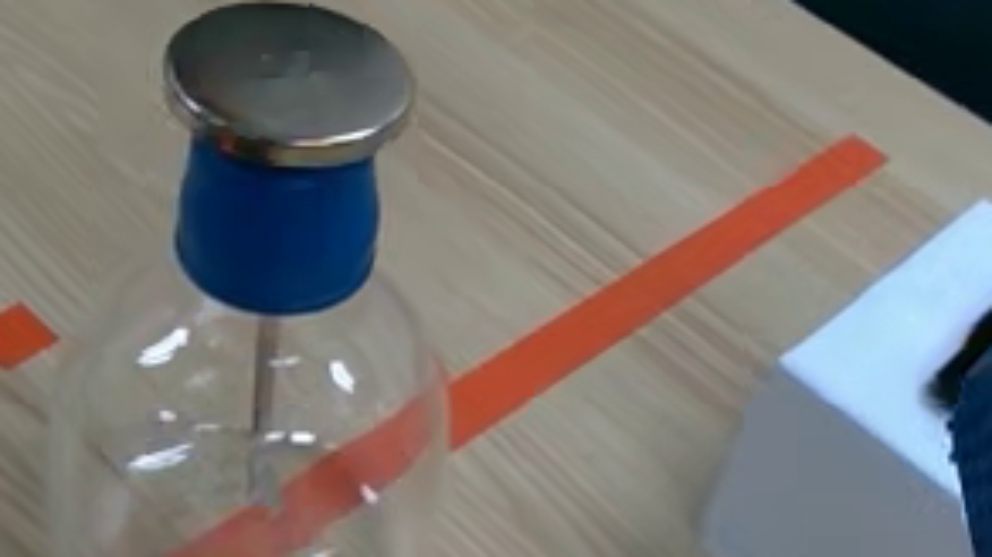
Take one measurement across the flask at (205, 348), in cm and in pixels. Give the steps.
Actual size ≈ 8.0 cm
Edges: (69, 348), (429, 348)
Size in the image = 429 − 69 = 360 px
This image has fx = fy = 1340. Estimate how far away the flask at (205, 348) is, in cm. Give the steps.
Depth = focal length × actual size / size in the image = 1340 × 8.0 / 360 = 29.8 cm
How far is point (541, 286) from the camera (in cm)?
44.9
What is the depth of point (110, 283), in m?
0.41
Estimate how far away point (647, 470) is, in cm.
40.3
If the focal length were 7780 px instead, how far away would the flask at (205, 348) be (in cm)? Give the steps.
Depth = focal length × actual size / size in the image = 7780 × 8.0 / 360 = 172.9 cm
